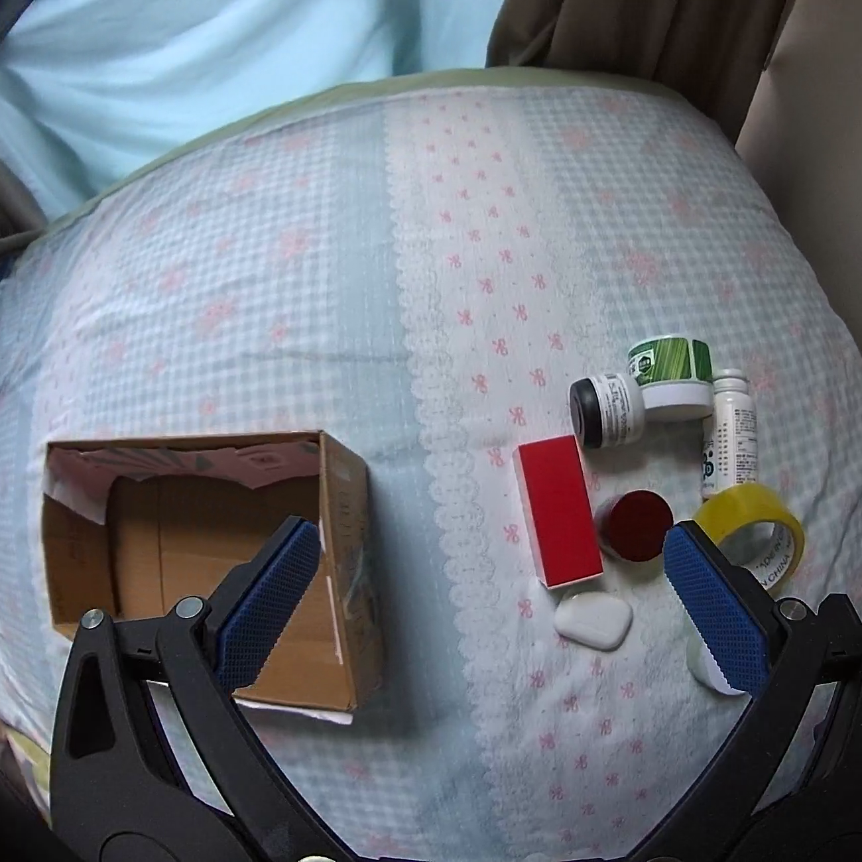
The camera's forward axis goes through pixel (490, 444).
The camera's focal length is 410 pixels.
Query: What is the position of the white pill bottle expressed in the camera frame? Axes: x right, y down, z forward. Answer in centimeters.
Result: (19.1, 1.9, 28.7)
